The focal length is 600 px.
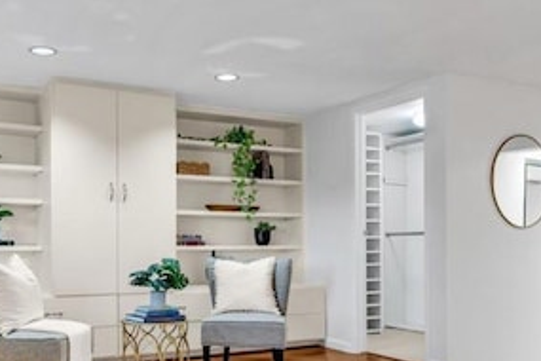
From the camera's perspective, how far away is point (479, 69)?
4.54 metres

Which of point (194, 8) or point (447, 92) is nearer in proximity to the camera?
point (194, 8)

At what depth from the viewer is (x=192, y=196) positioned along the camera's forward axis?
5.54 meters

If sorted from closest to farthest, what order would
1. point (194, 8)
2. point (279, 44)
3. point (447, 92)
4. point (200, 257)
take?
point (194, 8), point (279, 44), point (447, 92), point (200, 257)

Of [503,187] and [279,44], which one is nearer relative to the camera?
[279,44]

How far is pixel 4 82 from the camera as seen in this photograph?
4373mm

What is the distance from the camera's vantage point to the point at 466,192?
4620 mm

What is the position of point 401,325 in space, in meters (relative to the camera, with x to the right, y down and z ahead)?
(1.48, 1.69, 7.07)

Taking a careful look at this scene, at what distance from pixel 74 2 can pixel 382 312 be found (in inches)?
199

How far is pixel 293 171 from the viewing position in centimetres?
603

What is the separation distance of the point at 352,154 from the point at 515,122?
1233mm

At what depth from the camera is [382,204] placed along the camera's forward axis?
697cm

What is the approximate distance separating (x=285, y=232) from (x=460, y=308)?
6.27 feet

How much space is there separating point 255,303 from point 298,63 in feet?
5.45

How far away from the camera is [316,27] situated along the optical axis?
141 inches

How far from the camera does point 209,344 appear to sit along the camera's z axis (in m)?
3.90

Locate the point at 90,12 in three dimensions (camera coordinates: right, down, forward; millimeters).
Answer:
(-963, -883, 3158)

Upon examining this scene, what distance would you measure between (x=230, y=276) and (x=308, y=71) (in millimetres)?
1552

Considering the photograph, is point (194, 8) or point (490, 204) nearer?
point (194, 8)

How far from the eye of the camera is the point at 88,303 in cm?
431

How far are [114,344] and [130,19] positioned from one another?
8.05 feet

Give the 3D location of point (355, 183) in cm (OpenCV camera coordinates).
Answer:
(70, 4, 526)

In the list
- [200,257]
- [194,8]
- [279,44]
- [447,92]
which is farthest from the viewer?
[200,257]
